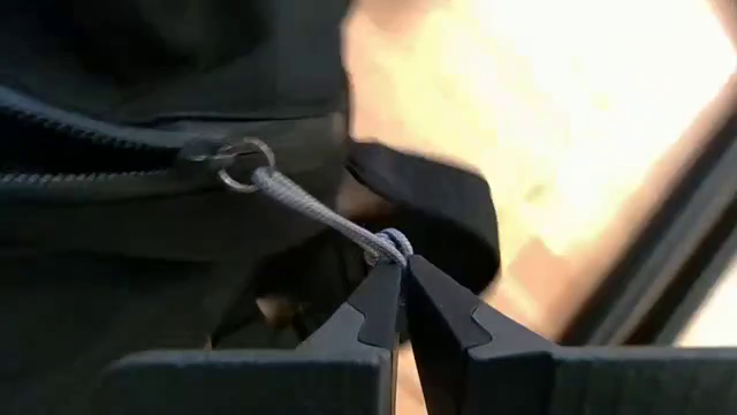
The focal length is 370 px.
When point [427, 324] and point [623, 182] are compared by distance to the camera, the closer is point [427, 324].
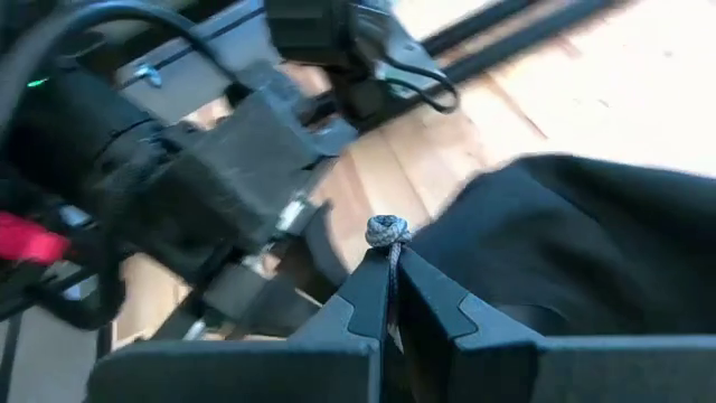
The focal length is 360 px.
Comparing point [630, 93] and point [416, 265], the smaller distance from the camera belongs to point [416, 265].
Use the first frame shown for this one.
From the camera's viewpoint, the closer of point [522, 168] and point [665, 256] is point [522, 168].
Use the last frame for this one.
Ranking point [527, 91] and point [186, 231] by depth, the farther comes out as point [527, 91].
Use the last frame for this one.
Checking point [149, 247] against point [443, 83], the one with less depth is point [149, 247].
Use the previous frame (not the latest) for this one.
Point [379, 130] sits 199 mm from the camera.
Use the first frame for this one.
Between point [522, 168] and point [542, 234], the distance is 47 mm.
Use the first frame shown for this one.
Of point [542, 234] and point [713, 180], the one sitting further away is point [713, 180].
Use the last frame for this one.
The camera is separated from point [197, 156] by 126 mm.
